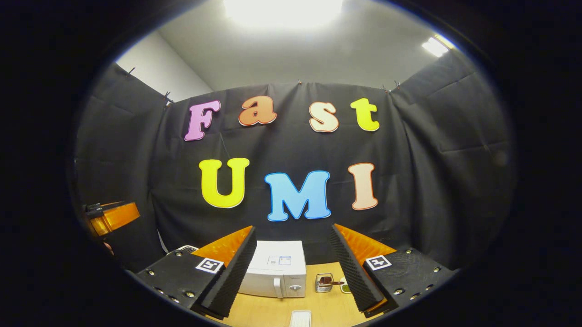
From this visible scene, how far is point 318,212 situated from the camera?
0.762 m

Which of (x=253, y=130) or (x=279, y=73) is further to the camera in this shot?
(x=279, y=73)

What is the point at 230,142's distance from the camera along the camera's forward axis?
2.591 ft

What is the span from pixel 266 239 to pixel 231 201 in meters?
0.318

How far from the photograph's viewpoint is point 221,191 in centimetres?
74.5

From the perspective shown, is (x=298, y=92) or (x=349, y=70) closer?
(x=298, y=92)

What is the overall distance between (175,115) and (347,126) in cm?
123.1

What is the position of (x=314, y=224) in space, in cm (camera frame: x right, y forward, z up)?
(12.9, 74.7, -38.9)

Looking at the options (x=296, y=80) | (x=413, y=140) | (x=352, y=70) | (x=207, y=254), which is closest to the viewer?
(x=207, y=254)

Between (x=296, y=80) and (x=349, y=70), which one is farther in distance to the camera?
(x=296, y=80)

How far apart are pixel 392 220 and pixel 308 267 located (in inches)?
24.62

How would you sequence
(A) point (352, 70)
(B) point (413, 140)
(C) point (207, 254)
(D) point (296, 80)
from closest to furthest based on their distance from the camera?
(C) point (207, 254) → (B) point (413, 140) → (A) point (352, 70) → (D) point (296, 80)

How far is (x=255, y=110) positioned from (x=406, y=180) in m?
1.081

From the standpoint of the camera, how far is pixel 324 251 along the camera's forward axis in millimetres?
707

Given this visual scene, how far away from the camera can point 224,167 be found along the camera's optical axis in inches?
30.24

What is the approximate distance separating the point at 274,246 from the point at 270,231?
15.5 cm

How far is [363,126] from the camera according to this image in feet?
2.765

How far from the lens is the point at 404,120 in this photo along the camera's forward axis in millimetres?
765

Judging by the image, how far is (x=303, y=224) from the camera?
2.450 feet

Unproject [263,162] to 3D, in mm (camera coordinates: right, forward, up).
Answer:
(-151, 790, 9)

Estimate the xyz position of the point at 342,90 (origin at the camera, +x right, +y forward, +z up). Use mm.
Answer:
(367, 892, 598)

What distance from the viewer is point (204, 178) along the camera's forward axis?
0.747m

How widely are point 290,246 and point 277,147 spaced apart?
588 mm
